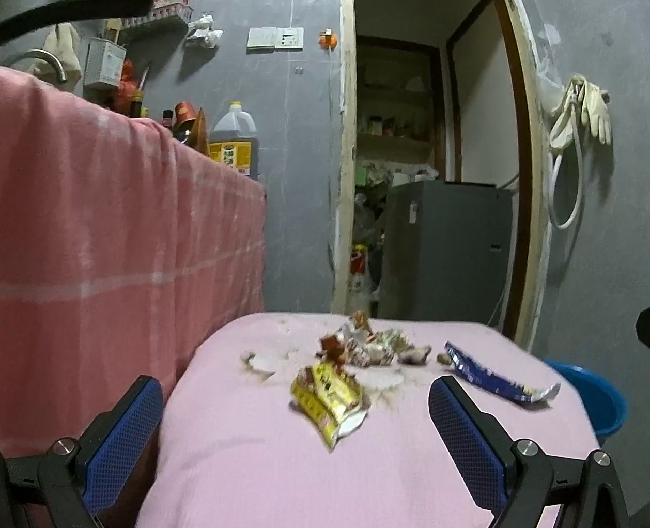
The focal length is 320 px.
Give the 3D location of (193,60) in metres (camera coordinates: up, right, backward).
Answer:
(0.664, -0.397, -0.800)

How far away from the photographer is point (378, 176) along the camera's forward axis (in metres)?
2.050

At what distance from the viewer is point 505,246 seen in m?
1.326

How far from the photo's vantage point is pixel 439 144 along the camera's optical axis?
2.041 meters

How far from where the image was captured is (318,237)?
90.4cm

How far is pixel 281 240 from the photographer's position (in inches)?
35.25

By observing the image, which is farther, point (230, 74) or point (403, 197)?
point (403, 197)

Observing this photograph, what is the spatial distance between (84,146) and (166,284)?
16.1 centimetres

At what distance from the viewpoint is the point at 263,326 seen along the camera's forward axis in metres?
0.443

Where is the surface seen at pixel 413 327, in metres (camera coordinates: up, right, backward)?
(-0.102, 0.147, -0.501)

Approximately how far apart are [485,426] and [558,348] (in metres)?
1.192

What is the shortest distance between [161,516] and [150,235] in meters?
0.215

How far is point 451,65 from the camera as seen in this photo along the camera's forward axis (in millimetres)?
1854

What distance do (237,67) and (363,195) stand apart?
47.30 inches

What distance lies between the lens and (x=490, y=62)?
1357 mm

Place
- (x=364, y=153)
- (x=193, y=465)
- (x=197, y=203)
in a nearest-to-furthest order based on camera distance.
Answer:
(x=193, y=465) → (x=197, y=203) → (x=364, y=153)

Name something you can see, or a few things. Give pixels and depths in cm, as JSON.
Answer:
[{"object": "pink cloth", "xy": [291, 508], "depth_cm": 15.1}]

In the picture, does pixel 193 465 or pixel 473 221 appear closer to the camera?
pixel 193 465
